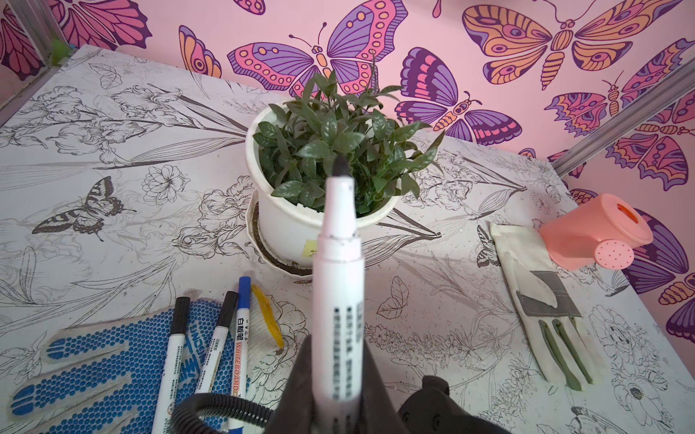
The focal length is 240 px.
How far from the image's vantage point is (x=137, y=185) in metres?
0.327

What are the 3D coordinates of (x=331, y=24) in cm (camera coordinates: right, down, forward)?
(-0.4, -31.3, 43.5)

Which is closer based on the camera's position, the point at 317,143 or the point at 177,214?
the point at 317,143

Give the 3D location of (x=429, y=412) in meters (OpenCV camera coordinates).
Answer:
(0.047, 0.092, 0.120)

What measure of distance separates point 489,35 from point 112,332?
2.278 ft

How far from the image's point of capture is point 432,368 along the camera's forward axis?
313 millimetres

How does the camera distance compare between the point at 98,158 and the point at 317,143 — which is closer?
the point at 317,143

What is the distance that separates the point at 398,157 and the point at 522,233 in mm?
427

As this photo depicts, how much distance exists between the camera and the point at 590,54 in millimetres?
485

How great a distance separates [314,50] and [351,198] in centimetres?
49.7

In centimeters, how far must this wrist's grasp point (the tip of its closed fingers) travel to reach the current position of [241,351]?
20.0

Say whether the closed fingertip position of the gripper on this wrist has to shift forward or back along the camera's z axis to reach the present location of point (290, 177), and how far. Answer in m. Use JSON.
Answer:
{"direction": "forward", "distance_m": 0.126}

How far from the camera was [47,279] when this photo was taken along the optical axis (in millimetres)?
251

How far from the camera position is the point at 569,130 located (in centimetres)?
62.3

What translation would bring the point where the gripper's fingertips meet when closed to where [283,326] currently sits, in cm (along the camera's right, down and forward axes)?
(-5.8, 7.7, 19.6)

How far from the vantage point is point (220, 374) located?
0.796ft

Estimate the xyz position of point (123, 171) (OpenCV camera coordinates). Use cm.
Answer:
(-28.5, -5.1, 33.2)

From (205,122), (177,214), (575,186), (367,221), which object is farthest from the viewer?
(575,186)

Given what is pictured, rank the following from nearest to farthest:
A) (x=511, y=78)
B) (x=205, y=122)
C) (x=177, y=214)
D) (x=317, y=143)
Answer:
1. (x=317, y=143)
2. (x=177, y=214)
3. (x=205, y=122)
4. (x=511, y=78)

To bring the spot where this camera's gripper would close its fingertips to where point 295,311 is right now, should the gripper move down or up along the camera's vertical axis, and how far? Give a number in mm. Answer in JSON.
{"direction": "down", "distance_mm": 65}

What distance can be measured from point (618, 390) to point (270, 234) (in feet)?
1.859

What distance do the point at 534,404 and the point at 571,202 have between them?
52.0cm

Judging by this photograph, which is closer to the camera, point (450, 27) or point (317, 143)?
point (317, 143)

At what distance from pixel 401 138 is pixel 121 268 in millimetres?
325

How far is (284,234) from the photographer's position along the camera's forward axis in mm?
262

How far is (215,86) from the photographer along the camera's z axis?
466 mm

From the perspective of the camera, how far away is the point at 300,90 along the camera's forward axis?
0.524m
